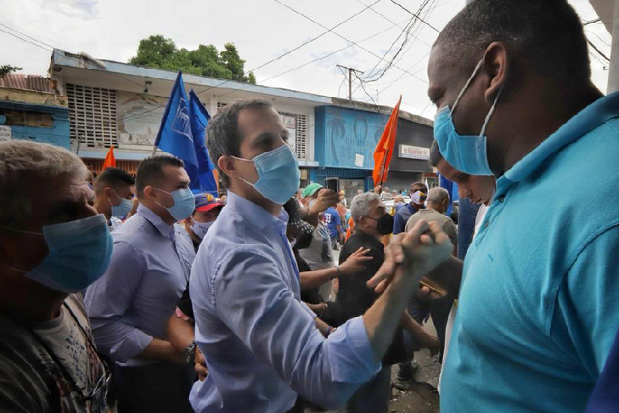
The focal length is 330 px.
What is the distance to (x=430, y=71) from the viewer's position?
115 centimetres

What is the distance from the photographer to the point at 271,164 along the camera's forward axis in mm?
1748

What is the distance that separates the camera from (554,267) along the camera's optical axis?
68 cm

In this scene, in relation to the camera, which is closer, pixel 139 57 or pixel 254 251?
pixel 254 251

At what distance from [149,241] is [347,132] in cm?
1833

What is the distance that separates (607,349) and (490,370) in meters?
0.33

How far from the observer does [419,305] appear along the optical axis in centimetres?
411

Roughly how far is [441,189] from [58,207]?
4.54 m

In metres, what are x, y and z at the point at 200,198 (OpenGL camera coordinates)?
(-1.36, 0.10, -4.15)

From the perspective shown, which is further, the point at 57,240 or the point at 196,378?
the point at 196,378

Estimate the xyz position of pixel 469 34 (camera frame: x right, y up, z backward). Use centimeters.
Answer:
(50, 53, -102)

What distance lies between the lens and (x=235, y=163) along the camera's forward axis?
1.75 meters

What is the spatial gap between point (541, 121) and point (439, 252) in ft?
1.51

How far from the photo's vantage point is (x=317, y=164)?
18734mm

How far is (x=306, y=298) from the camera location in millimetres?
3205

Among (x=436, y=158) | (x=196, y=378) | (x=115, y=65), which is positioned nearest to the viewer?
(x=436, y=158)

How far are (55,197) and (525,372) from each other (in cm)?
161

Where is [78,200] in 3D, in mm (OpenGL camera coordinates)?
(-929, 22, -1336)

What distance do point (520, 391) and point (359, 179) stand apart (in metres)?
20.7

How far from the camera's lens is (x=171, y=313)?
2.36m

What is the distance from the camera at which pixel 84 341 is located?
1.41m

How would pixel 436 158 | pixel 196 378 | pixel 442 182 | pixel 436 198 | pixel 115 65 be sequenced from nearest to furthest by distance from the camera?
pixel 436 158 → pixel 196 378 → pixel 436 198 → pixel 442 182 → pixel 115 65

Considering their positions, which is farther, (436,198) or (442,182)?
(442,182)
